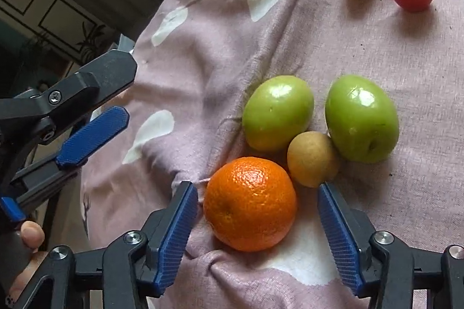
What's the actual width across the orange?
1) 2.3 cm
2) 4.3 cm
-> 2) 4.3 cm
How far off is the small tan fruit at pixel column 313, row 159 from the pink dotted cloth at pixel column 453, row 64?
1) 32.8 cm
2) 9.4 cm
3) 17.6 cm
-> 2) 9.4 cm
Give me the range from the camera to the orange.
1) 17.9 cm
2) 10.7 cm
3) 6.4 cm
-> 2) 10.7 cm
